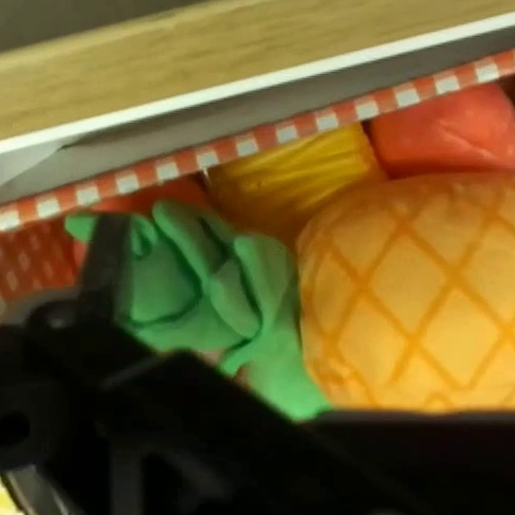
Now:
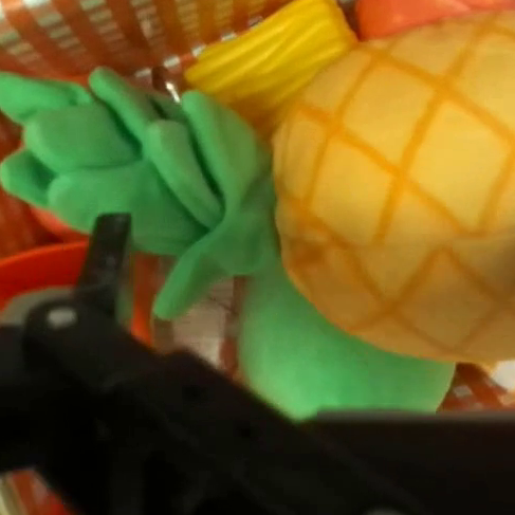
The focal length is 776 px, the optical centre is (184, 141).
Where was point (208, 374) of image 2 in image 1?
on the gripper
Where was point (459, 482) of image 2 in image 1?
on the gripper
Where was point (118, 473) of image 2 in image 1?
on the gripper
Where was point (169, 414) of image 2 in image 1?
on the gripper
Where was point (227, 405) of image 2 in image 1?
on the gripper
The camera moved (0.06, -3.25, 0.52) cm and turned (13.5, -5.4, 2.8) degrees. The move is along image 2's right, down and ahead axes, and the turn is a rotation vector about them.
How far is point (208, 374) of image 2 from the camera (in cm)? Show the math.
In image 1: it moves with the camera, so can't triangulate
Estimated depth ≈ 9.4 cm
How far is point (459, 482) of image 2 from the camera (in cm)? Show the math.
In image 1: it moves with the camera, so can't triangulate
Estimated depth ≈ 8.5 cm
